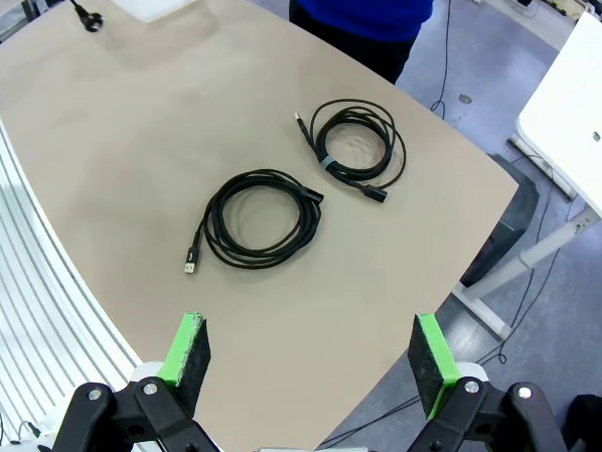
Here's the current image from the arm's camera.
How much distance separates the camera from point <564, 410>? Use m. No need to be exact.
1.1

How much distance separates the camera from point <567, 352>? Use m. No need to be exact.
1.3

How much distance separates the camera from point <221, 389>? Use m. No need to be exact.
0.4

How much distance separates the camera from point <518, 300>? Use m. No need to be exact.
1.4

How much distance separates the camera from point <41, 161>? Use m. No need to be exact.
0.5

